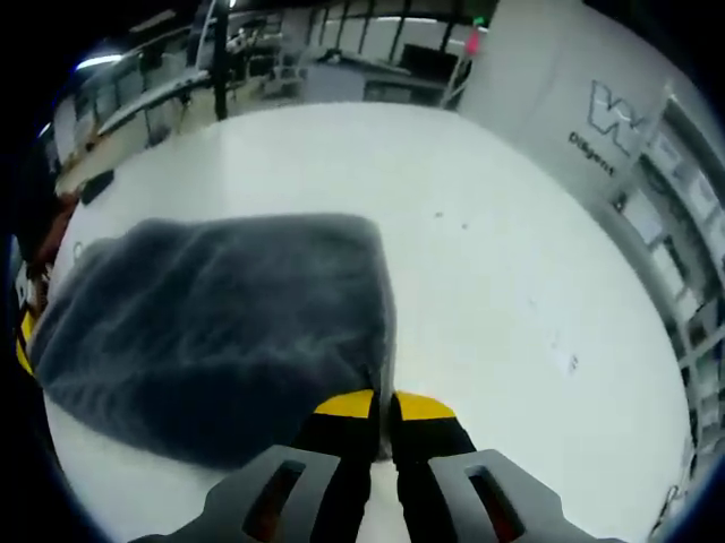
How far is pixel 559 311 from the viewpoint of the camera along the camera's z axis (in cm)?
21.7

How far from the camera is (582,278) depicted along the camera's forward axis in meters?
0.269

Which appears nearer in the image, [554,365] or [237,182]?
[554,365]

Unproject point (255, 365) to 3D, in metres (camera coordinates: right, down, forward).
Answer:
(-0.065, 0.045, 0.112)

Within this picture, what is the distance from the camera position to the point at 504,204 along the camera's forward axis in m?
0.322

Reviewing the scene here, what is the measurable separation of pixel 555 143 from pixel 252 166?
2.433m

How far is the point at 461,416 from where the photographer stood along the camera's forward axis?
5.52 inches

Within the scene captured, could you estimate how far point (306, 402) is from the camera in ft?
0.357

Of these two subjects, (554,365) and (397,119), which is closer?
(554,365)

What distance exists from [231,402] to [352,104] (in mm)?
653

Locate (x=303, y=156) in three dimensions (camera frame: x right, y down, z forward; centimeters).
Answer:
(-10.1, -17.1, 28.7)

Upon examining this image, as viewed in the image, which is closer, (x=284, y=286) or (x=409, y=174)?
(x=284, y=286)

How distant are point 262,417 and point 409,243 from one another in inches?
7.34

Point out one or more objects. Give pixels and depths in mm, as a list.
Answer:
- towel (215, 322): 120 mm
- table (511, 283): 224 mm

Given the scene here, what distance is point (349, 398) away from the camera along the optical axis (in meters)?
0.093

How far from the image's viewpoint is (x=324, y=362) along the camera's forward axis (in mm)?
120

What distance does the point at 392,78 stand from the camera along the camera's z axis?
150.2 cm

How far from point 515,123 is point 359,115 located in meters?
2.127
